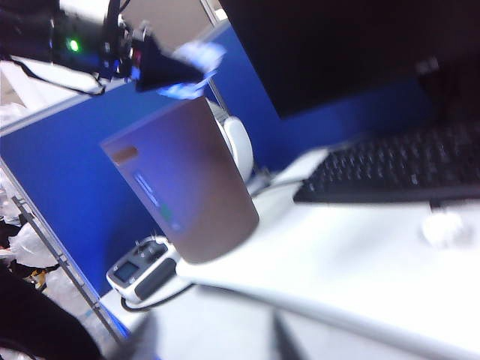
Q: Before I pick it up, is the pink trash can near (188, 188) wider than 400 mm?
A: no
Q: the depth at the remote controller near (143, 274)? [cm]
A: The depth is 70.7 cm.
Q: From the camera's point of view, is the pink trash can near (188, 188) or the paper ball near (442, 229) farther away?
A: It would be the pink trash can.
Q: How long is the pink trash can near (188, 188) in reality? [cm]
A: 25.4 cm end to end.
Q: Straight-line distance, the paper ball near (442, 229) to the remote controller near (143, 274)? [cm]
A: Straight line: 56.3 cm.
